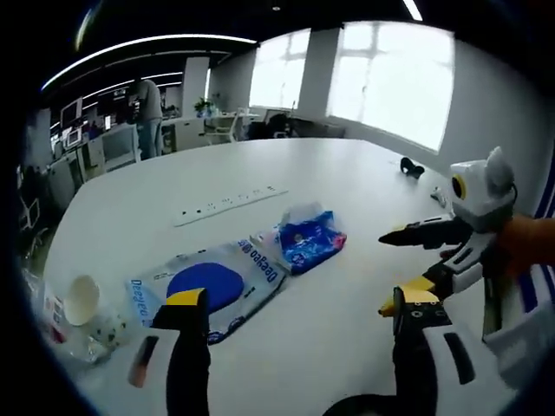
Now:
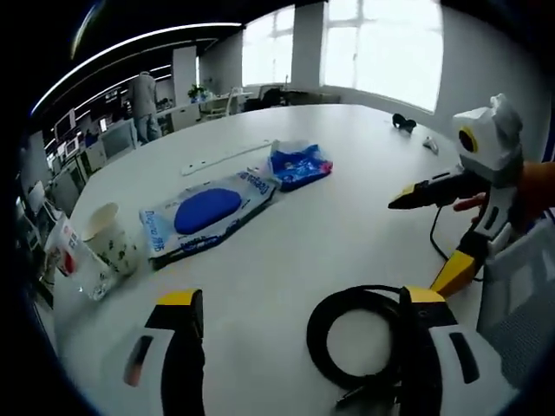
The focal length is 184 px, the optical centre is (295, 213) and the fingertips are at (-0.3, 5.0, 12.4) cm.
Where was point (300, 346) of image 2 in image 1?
out of view
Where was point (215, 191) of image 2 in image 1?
[212, 267]
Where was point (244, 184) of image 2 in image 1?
[246, 261]
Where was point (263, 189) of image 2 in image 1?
[270, 275]
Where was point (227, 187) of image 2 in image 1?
[227, 263]
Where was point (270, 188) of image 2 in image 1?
[278, 276]
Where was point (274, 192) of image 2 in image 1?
[283, 281]
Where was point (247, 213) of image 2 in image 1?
[252, 308]
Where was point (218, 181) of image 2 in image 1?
[216, 250]
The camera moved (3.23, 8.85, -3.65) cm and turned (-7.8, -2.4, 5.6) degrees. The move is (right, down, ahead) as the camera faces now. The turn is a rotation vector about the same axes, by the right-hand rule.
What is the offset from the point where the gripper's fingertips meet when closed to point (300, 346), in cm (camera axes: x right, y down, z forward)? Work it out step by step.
In image 1: out of view, so can't triangulate
Depth ≈ 13.0 cm
Right of the camera ≈ 0.4 cm
Down from the camera ≈ 11.5 cm
From the fingertips = (right, down, depth) - fingertips = (0.4, 11.5, 13.0) - (-0.3, 5.0, 12.4) = (0.7, 6.5, 0.6) cm
If I closed now, would that point be between the fingertips? no
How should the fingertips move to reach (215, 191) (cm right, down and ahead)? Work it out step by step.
In image 1: (212, 267)
Lens distortion: too large to triangulate
Depth ≈ 27.6 cm
Right of the camera ≈ -13.0 cm
Down from the camera ≈ -3.5 cm
From the fingertips = (right, down, depth) - fingertips = (-13.0, -3.5, 27.6) - (-0.3, 5.0, 12.4) = (-12.7, -8.5, 15.2) cm
If I closed now, would that point be between the fingertips? no
